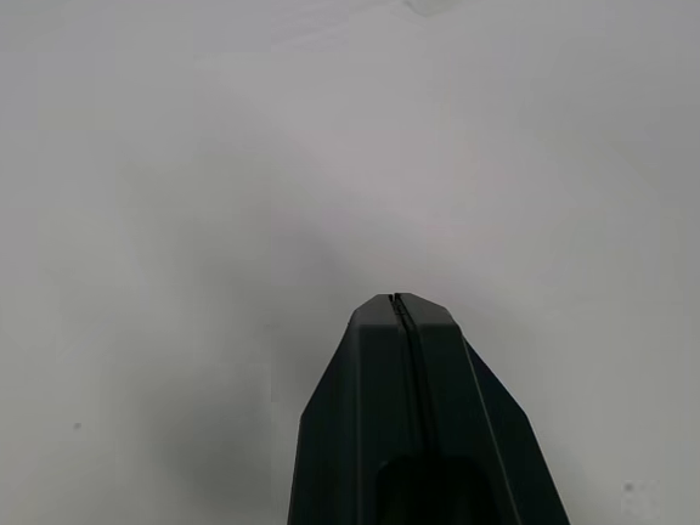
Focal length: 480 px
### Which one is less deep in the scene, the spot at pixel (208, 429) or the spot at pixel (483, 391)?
the spot at pixel (483, 391)

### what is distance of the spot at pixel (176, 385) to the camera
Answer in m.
0.116 m

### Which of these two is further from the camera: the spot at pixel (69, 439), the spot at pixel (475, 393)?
the spot at pixel (69, 439)

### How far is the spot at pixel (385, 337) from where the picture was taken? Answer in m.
0.072 m

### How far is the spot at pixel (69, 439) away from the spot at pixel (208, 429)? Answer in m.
0.033 m

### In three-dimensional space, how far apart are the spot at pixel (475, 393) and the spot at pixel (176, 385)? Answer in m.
0.080 m

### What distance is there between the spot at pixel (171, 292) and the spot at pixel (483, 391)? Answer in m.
0.096 m

